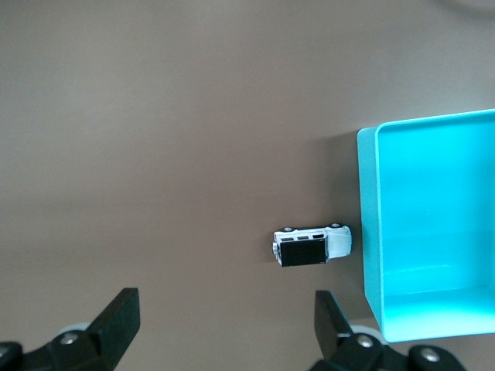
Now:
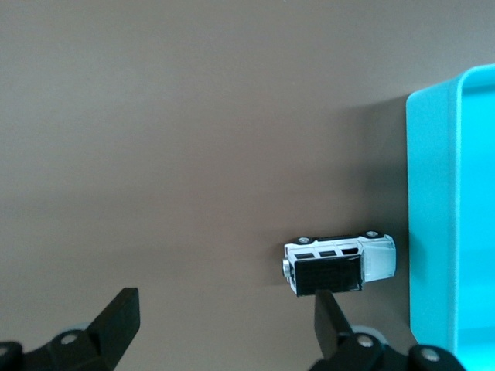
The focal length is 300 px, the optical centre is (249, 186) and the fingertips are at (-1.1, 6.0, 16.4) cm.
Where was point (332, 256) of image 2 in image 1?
[305, 239]
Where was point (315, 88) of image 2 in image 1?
[296, 125]
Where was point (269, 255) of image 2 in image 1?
[263, 240]
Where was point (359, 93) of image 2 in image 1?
[326, 128]
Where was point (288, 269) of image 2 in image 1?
[276, 248]
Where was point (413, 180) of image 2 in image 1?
[362, 187]
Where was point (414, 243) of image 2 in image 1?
[364, 232]
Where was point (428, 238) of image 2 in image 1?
[370, 229]
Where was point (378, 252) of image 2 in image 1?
[338, 237]
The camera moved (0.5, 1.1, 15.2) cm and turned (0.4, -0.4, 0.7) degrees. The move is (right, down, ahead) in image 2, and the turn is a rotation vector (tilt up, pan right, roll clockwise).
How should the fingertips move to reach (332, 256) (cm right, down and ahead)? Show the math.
In image 1: (305, 239)
Lens distortion: small
Corrected for the turn = (305, 239) rotated by (-0.4, 0.4, -0.7) degrees = (308, 241)
Shift in x = 308 − 332 = -24 px
Pixels from centre = 308 − 249 = 59 px
Depth = (focal length × move right − pixels from centre × move ahead) ÷ shift = (300 × 0.5 − 59 × 15.2) ÷ (-24) = (150 − 896.8) ÷ (-24) = -746.8 ÷ (-24) = 31.1 cm
Right of the camera = (x − centre x) × depth ÷ focal length = (332 − 249) × 31.1 ÷ 300 = 8.6 cm
Down from the camera = (y − centre y) × depth ÷ focal length = (256 − 186) × 31.1 ÷ 300 = 7.3 cm
From the fingertips = (right, down, depth) − fingertips = (8.6, 7.3, 31.1) − (-1.1, 6.0, 16.4) = (9.7, 1.3, 14.7) cm
Would the fingertips close on that exact spot? no
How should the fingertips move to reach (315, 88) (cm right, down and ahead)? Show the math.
In image 1: (296, 125)
Lens distortion: small
Corrected for the turn = (296, 125) rotated by (-0.4, 0.4, -0.7) degrees = (297, 127)
Shift in y = 127 − 88 = 39 px
Pixels from centre = 127 − 186 = -59 px
Depth = (focal length × move down − pixels from centre × move ahead) ÷ shift = (300 × 1.1 − (-59) × 15.2) ÷ 39 = (330 − (-896.8)) ÷ 39 = 1226.8 ÷ 39 = 31.5 cm
Right of the camera = (x − centre x) × depth ÷ focal length = (315 − 249) × 31.5 ÷ 300 = 6.9 cm
Down from the camera = (y − centre y) × depth ÷ focal length = (88 − 186) × 31.5 ÷ 300 = -10.3 cm
From the fingertips = (right, down, depth) − fingertips = (6.9, -10.3, 31.5) − (-1.1, 6.0, 16.4) = (8.0, -16.3, 15.1) cm
Would the fingertips close on that exact spot? no
